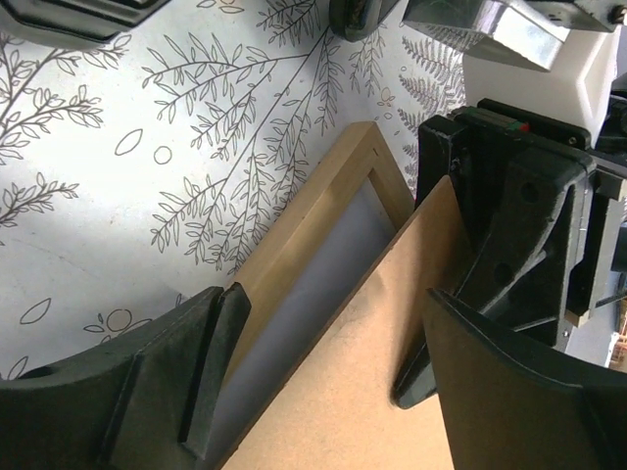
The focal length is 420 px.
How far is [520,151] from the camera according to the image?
0.487 feet

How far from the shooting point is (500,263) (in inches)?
6.12

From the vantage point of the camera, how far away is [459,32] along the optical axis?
130mm

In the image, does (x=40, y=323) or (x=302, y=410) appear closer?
(x=40, y=323)

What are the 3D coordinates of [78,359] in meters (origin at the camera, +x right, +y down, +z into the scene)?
(-0.046, 0.024, 0.084)

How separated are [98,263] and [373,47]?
0.526 ft

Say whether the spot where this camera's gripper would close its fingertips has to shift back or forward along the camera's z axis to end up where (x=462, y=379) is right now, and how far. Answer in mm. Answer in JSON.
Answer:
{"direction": "back", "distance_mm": 44}

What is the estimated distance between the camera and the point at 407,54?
23.0cm

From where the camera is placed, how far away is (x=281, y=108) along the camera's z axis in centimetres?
17.3

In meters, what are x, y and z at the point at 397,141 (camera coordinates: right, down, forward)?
(0.047, -0.052, 0.234)

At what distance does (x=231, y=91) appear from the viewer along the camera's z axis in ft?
0.513

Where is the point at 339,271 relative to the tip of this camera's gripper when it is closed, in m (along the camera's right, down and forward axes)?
(0.008, -0.002, 0.057)

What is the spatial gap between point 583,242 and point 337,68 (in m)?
0.127

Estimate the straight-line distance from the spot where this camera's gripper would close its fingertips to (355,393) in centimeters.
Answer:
4.9

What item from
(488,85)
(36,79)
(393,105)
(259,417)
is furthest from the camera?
(393,105)

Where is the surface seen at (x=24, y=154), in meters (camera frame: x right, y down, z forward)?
(-0.076, -0.021, 0.114)

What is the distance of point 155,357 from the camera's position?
0.088 m

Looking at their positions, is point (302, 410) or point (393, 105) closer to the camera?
point (302, 410)

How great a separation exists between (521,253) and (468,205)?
0.130 ft

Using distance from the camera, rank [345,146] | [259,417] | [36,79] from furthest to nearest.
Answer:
[345,146] > [259,417] > [36,79]

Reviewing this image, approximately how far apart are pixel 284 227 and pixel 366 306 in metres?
0.047

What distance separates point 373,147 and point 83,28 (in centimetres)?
13.6

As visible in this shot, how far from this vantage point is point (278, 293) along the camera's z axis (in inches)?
6.84

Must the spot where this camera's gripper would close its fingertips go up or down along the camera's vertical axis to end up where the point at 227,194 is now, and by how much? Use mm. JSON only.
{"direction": "up", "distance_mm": 36}

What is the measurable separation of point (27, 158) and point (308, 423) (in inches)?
4.84

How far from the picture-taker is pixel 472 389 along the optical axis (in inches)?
3.83

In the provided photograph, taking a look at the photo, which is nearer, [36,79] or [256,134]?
[36,79]
